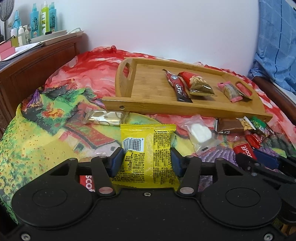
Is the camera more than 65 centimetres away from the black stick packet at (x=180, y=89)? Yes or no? No
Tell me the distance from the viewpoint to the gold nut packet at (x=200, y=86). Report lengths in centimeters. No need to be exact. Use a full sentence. The depth of the gold nut packet at (x=200, y=86) is 26 centimetres.
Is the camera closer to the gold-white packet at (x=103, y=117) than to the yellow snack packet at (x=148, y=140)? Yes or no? No
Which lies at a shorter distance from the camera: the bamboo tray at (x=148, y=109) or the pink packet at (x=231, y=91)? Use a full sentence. The nearer to the camera, of the bamboo tray at (x=148, y=109) and the pink packet at (x=231, y=91), is the bamboo tray.
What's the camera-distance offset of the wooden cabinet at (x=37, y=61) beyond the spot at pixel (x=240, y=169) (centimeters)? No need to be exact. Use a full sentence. From the viewpoint, the wooden cabinet at (x=37, y=61) is farther than the spot at pixel (x=240, y=169) by approximately 22 centimetres.
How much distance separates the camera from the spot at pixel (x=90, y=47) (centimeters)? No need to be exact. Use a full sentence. From where the picture was taken, the spot at pixel (x=90, y=47) is about 63 centimetres away.
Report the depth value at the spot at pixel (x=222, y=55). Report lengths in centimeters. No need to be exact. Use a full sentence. Seen from the camera, the spot at pixel (x=222, y=55) lies at a depth of 61 centimetres.
